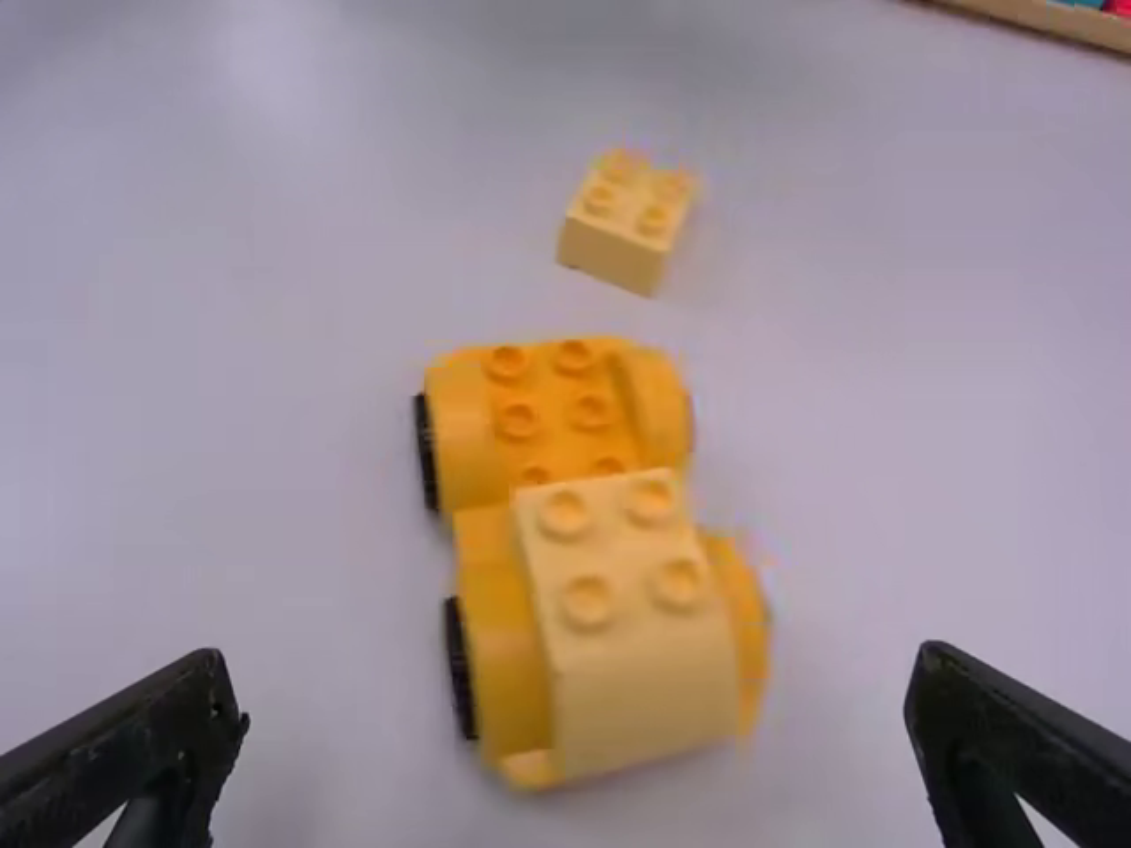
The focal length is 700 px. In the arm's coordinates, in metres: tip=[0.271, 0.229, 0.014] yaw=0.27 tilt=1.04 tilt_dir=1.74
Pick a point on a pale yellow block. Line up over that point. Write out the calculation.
Pale yellow block: at (628, 619)
Spot straight below the gripper: (554, 714)
Offset right in the picture ≈ 0.011 m
Offset up in the picture ≈ 0.014 m
Picture right, in the arm's axes = (cos(yaw), sin(yaw)) = (cos(0.27), sin(0.27)) = (0.964, 0.267)
Picture up, in the arm's axes = (-sin(yaw), cos(yaw)) = (-0.267, 0.964)
Move = offset right × picture right + offset up × picture up = 0.011 × (0.964, 0.267) + 0.014 × (-0.267, 0.964) = (0.007, 0.016) m
Target = tip + move = (0.271, 0.229) + (0.007, 0.016) = (0.278, 0.245) m
Distance to move = √(0.007² + 0.016²) = 0.017 m
Already lined up (within 0.02 m)? 0.017 < 0.02, so yes
